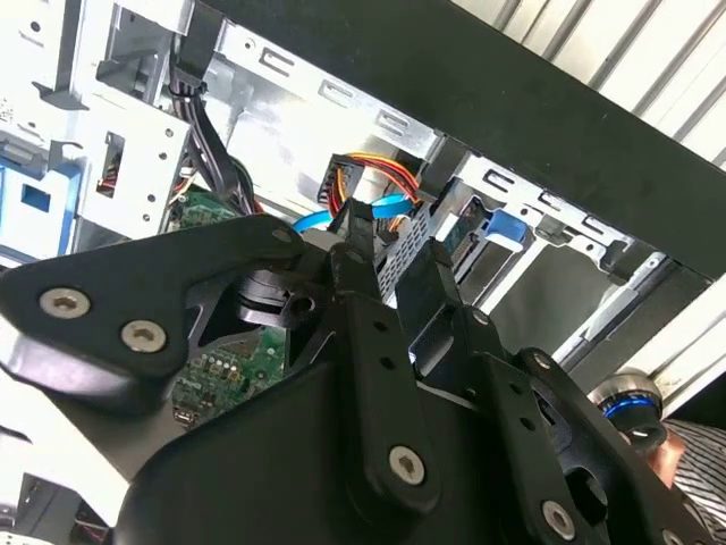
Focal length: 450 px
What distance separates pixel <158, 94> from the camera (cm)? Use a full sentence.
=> From where the picture was taken, pixel <158, 94> is about 21.1 centimetres away.
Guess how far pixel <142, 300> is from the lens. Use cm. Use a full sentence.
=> From the lens, pixel <142, 300> is about 7.4 centimetres away.
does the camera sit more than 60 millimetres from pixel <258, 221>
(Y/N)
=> Y
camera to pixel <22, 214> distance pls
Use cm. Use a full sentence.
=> From the viewpoint of this photo, pixel <22, 214> is 18.3 centimetres away.
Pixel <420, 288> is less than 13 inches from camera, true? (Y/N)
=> Y
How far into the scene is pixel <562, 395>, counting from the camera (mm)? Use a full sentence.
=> In camera coordinates, pixel <562, 395> has a depth of 107 millimetres.
